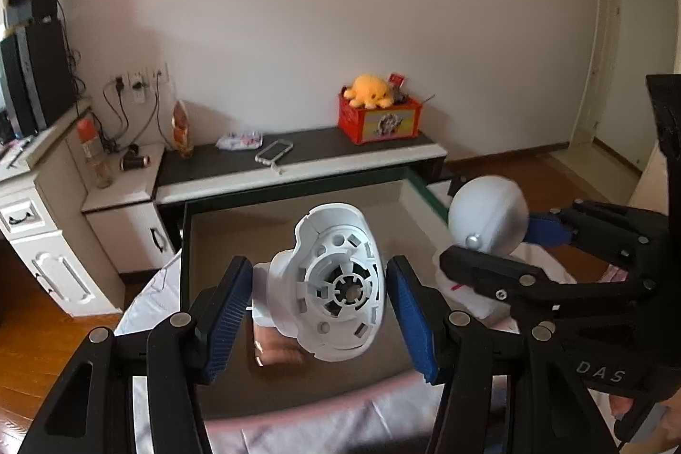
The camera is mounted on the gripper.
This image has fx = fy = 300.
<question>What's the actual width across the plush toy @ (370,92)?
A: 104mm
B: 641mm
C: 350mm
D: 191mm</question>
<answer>D</answer>
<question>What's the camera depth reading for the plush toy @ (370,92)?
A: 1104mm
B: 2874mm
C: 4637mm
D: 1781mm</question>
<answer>A</answer>
